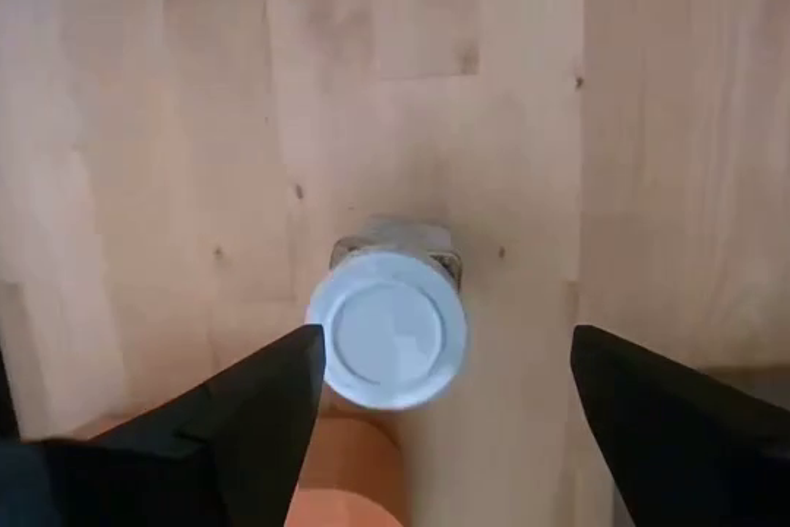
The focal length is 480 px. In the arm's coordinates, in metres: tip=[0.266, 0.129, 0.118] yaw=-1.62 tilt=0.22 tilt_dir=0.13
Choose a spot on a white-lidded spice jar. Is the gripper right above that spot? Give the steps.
White-lidded spice jar: at (385, 325)
Spot straight below the gripper: (448, 329)
Offset right in the picture ≈ -0.017 m
Offset up in the picture ≈ 0.001 m
Picture right, in the arm's axes = (cos(yaw), sin(yaw)) = (cos(-1.62), sin(-1.62)) = (-0.049, -0.999)
Picture up, in the arm's axes = (-sin(yaw), cos(yaw)) = (0.999, -0.049)
Move = offset right × picture right + offset up × picture up = -0.017 × (-0.049, -0.999) + 0.001 × (0.999, -0.049) = (0.002, 0.017) m
New position = tip + move = (0.266, 0.129) + (0.002, 0.017) = (0.268, 0.146) m
Distance to move = √(0.002² + 0.017²) = 0.017 m
Lined up (within 0.02 m)? 0.017 < 0.02, so yes
